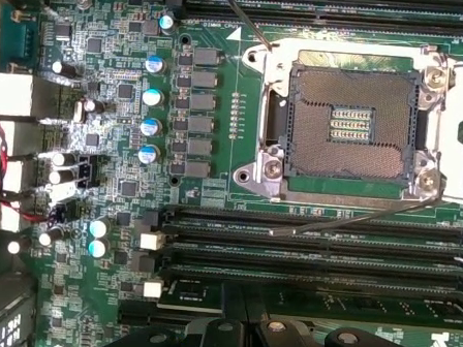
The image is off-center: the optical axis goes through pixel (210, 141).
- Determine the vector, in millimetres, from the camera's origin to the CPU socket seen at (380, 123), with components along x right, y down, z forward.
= [78, -8, 187]
